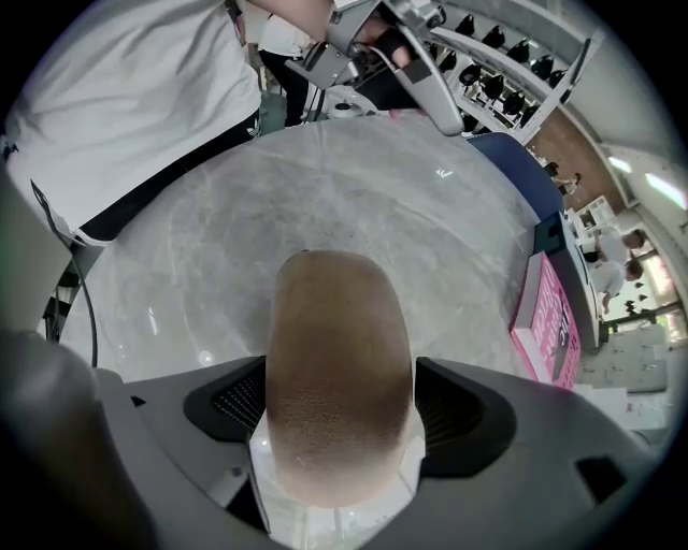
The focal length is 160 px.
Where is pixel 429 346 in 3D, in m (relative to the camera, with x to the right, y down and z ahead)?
(0.078, 0.058, 0.125)

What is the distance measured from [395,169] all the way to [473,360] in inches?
9.61

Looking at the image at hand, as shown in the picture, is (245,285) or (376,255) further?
(376,255)

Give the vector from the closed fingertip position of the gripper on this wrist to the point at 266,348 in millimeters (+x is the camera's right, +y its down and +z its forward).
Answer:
(-48, -1, 3)

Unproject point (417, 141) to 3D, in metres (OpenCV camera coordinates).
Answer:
(0.142, -0.254, 0.227)

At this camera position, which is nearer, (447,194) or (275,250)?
(275,250)

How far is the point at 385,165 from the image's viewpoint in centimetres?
18.6

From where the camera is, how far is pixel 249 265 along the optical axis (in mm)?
126

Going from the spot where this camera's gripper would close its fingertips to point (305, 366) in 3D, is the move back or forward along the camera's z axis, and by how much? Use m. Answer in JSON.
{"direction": "back", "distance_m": 0.055}

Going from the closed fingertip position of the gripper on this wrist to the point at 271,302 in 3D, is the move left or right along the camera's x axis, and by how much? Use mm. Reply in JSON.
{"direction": "left", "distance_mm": 45}

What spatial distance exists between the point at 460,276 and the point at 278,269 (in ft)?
0.59

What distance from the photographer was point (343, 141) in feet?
0.64

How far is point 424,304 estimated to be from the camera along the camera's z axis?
0.14 meters

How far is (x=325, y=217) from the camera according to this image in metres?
0.15

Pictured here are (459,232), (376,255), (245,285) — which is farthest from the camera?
(459,232)

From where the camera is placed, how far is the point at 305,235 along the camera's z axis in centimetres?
14.0

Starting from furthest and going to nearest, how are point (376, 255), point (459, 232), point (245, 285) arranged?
point (459, 232)
point (376, 255)
point (245, 285)

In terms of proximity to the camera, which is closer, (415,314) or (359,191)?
(415,314)

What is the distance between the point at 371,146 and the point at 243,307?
0.27 metres

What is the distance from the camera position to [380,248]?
0.14 m

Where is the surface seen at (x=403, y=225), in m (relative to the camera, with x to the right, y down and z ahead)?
(0.066, -0.057, 0.157)

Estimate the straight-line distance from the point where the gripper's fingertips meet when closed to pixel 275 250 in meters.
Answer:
0.10

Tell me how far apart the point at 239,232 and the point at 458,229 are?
242 mm

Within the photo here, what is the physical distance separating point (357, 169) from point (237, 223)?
0.496ft

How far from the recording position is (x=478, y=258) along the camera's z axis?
16.0cm

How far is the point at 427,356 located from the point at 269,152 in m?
0.30

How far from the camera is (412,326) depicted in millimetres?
128
